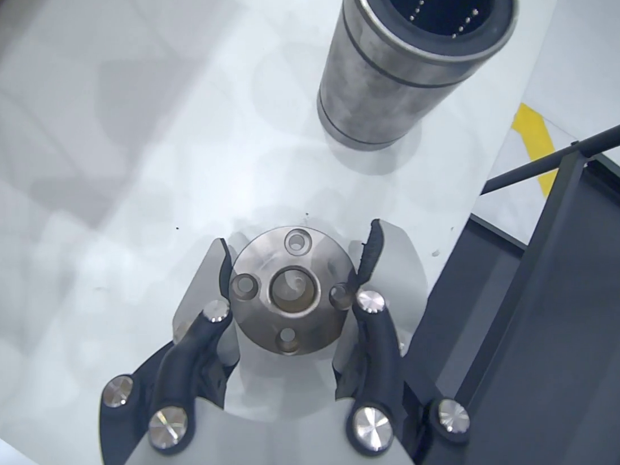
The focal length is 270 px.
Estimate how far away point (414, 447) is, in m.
0.07
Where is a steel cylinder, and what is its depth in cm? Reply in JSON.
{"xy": [416, 51], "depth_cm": 7.2}
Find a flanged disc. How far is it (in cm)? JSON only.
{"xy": [286, 290], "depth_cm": 11.2}
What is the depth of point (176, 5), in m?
0.14
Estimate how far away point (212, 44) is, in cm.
14.0
